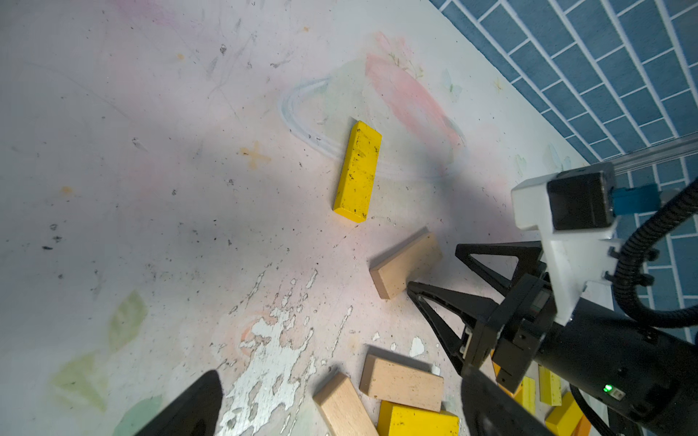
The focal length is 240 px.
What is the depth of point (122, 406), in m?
0.137
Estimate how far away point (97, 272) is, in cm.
14.1
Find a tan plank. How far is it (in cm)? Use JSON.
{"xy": [391, 382], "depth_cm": 21.5}
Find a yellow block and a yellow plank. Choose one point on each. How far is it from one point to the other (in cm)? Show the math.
Yellow block: at (354, 189), depth ≈ 22.6 cm
Yellow plank: at (565, 415), depth ≈ 35.1 cm
Gap in the image plane ≈ 42.1 cm
Depth gap = 35.1 − 22.6 = 12.5 cm
Straight-line distance = √(gap in the image plane² + depth gap²) = √(42.1² + 12.5²) = 43.9 cm
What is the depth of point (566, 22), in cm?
40.4
